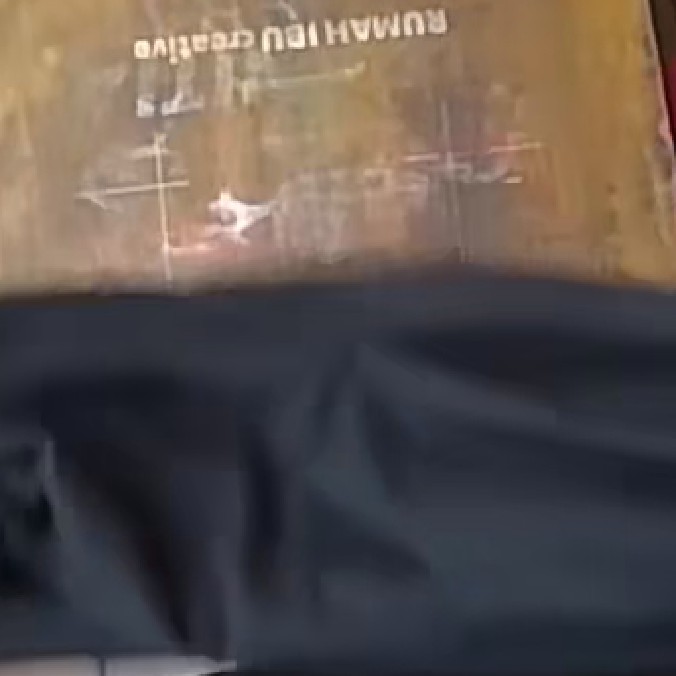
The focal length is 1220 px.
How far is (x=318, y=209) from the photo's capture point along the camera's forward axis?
0.664 m

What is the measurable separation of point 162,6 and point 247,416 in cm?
40.7

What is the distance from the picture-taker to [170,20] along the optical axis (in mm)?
677

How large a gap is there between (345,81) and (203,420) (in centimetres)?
38.9

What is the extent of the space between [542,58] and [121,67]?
237 millimetres

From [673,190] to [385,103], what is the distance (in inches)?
6.52

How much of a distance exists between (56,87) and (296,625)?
0.454 m

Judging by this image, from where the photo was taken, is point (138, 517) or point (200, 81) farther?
point (200, 81)

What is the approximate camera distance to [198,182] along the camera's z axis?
0.664m

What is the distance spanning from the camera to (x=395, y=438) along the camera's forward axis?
32.0cm

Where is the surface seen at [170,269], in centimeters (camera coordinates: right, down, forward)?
(-9.1, -3.8, 65.8)

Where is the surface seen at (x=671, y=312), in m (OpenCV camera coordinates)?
(0.088, -0.007, 0.320)

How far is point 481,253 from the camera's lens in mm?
658

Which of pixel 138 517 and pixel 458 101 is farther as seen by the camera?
pixel 458 101

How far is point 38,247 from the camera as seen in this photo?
0.660 m

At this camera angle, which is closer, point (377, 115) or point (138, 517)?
point (138, 517)

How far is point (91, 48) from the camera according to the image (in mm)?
675

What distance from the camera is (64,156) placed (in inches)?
26.27

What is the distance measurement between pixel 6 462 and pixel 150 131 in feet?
1.331

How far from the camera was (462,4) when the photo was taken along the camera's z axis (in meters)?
0.675

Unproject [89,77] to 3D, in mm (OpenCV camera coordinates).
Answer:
(-138, -145, 673)
